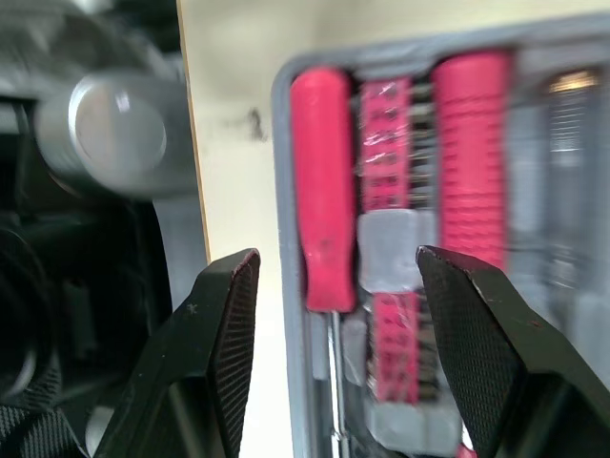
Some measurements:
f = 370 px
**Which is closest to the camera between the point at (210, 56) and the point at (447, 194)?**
The point at (447, 194)

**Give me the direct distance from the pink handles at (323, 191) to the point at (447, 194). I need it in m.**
Roughly 0.045 metres

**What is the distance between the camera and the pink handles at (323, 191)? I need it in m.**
Roughly 0.143 metres

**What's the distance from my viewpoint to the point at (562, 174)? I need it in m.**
Roughly 0.127 metres

